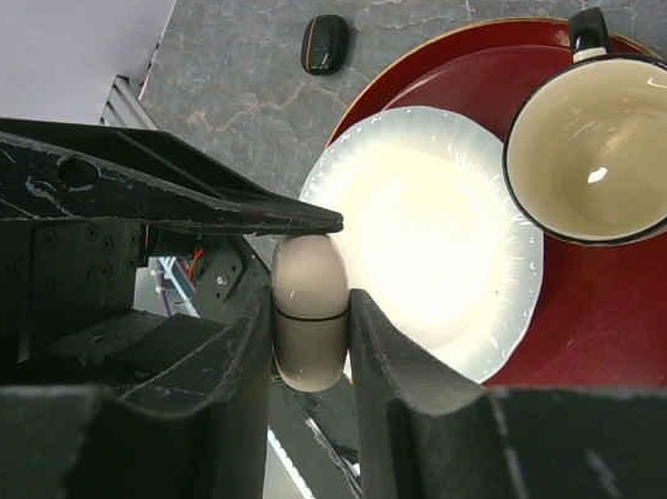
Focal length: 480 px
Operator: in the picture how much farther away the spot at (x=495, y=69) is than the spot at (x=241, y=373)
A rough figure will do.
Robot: approximately 257 millimetres
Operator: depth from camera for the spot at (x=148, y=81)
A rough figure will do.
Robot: approximately 650 millimetres
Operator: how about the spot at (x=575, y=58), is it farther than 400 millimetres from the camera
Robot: no
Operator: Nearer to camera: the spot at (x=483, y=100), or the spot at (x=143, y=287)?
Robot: the spot at (x=483, y=100)
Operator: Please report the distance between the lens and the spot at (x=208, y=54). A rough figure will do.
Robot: approximately 561 millimetres
